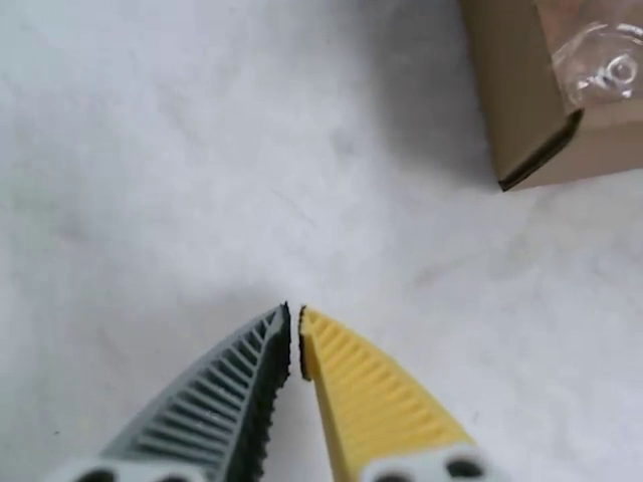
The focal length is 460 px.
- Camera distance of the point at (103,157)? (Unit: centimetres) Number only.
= 15.1
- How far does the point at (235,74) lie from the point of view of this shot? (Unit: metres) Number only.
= 0.149
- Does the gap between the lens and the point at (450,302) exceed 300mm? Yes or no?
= no
